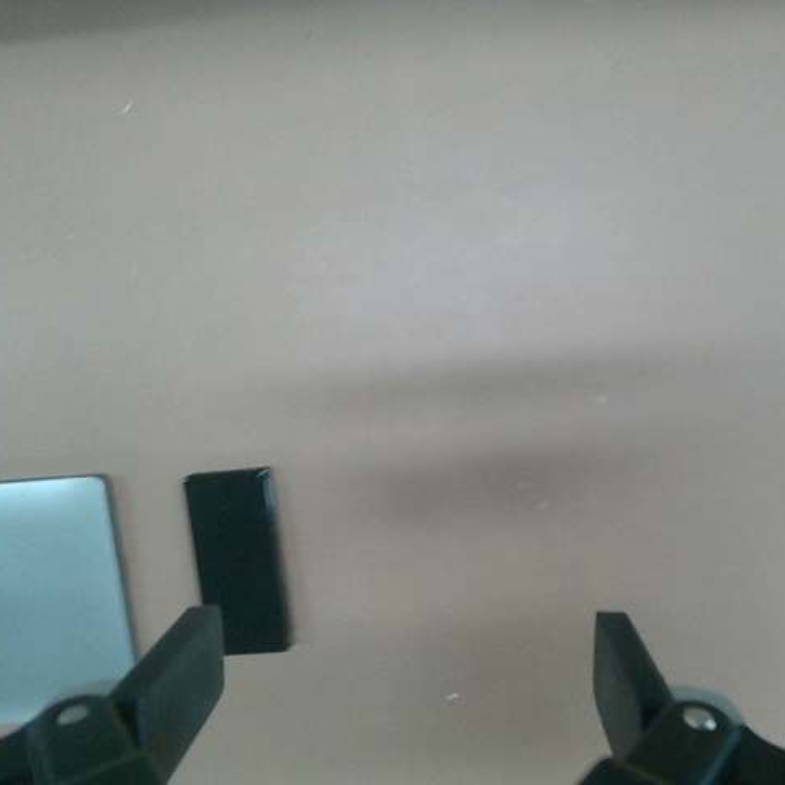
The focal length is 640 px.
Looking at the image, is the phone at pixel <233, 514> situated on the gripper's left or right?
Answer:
left
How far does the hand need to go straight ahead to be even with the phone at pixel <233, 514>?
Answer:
358 mm
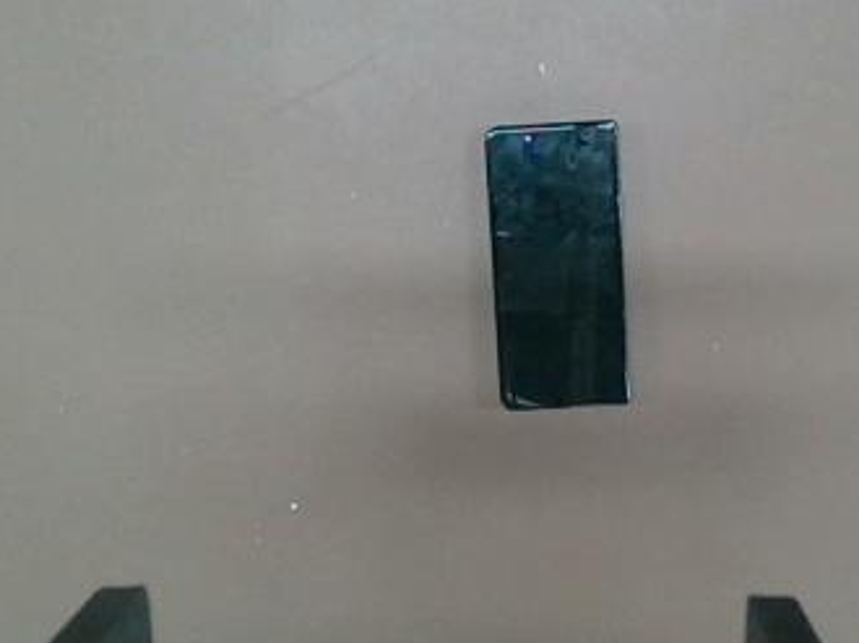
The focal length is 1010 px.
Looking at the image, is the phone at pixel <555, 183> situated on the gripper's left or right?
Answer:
right
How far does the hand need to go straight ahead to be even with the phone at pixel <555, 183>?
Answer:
390 mm
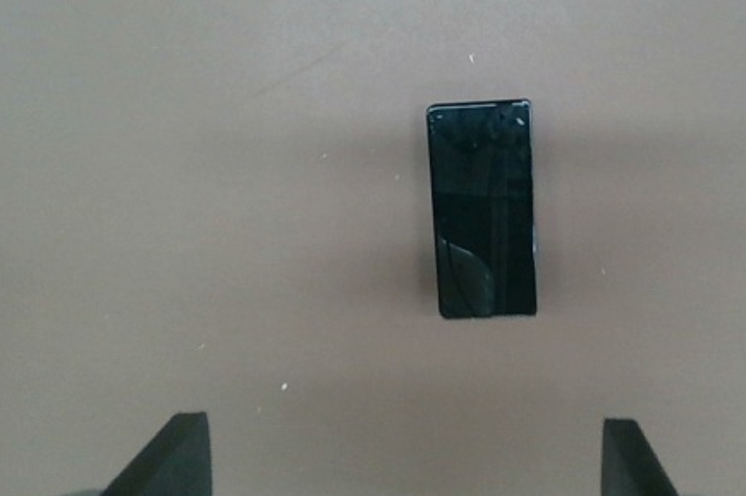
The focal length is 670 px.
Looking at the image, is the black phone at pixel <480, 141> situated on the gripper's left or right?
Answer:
right
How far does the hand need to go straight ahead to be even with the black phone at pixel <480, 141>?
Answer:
300 mm
